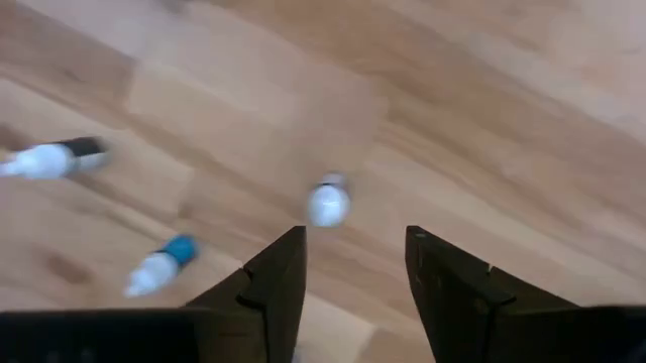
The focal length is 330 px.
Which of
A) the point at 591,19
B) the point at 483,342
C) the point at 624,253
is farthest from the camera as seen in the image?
the point at 624,253

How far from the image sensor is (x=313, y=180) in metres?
0.180

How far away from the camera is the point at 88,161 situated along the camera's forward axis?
183 mm

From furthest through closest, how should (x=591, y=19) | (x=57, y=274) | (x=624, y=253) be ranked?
1. (x=57, y=274)
2. (x=624, y=253)
3. (x=591, y=19)

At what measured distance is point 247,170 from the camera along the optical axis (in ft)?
0.604

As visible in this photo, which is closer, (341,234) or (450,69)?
(450,69)

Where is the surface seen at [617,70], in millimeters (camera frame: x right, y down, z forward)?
(134, -53, 150)

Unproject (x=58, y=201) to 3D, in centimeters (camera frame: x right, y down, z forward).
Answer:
(-17.2, 1.1, 20.6)

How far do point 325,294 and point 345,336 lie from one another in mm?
30

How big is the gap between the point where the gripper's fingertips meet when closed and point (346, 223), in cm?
7.5

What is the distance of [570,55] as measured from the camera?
0.150 meters

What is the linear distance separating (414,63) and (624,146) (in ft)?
0.361

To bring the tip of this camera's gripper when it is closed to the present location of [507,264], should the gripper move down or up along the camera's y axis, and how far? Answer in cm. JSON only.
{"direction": "down", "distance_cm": 2.6}

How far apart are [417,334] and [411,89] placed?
5.57 inches

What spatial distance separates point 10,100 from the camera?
192 mm

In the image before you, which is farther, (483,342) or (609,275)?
(609,275)

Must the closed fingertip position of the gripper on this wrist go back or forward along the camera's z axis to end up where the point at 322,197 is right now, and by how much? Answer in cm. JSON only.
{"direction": "forward", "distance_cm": 4.2}

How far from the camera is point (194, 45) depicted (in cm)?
17.1

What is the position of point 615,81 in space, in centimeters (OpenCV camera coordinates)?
(13.4, -4.8, 15.1)

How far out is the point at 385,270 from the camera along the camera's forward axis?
18.7 centimetres

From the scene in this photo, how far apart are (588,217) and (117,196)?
0.876 feet

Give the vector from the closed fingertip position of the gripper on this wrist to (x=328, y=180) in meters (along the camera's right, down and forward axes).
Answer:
(-0.010, -0.020, 0.068)

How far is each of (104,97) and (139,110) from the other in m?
0.022

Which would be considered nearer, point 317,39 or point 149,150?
point 317,39

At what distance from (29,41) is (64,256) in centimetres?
13.3

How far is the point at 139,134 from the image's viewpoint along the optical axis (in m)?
0.187

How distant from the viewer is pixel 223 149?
0.601 ft
